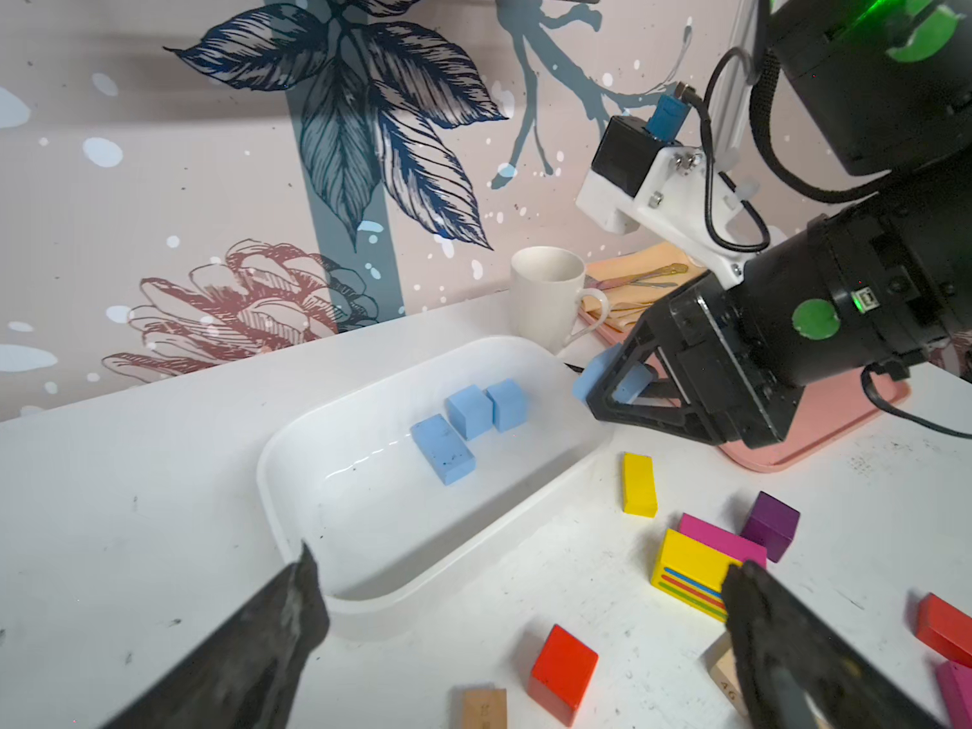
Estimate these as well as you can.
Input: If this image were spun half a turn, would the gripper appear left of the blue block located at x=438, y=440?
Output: Yes.
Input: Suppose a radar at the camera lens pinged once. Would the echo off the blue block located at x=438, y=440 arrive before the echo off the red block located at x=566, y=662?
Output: No.
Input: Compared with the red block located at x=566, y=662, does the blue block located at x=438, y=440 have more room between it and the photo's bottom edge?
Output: Yes.
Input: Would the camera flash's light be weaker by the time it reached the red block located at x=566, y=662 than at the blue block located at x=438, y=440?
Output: No.
